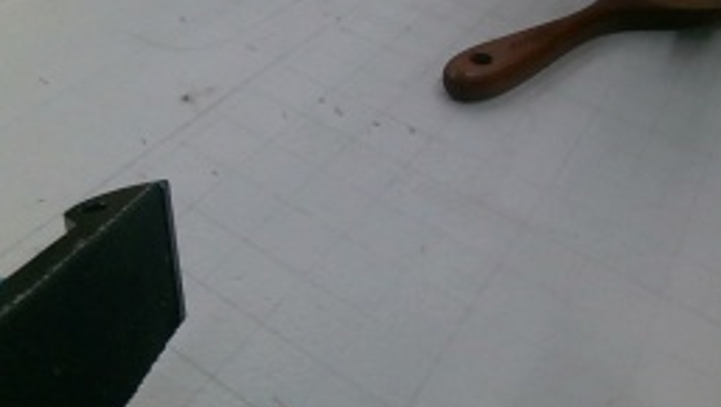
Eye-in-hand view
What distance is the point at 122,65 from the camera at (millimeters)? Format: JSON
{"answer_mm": 255}
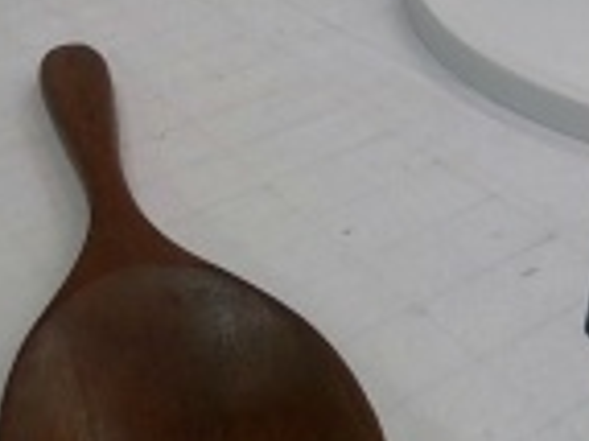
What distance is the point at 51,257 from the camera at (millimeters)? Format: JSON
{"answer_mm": 235}
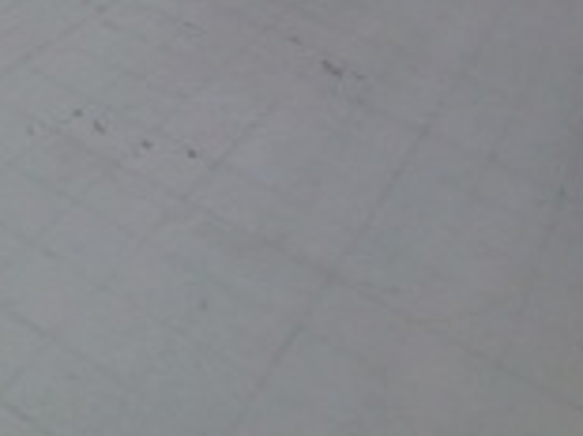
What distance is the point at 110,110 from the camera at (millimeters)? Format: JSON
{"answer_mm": 256}
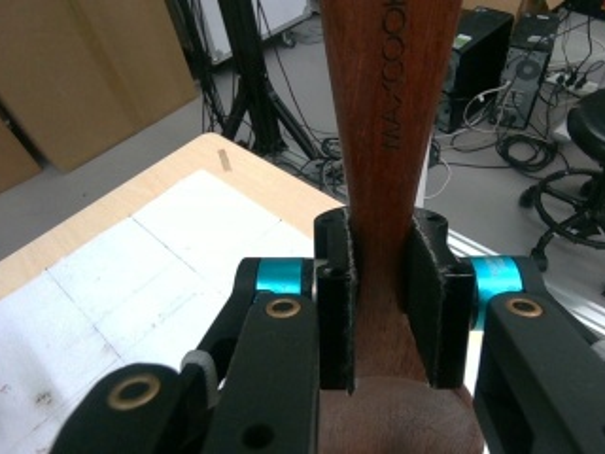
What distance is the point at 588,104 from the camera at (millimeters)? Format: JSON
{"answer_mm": 951}
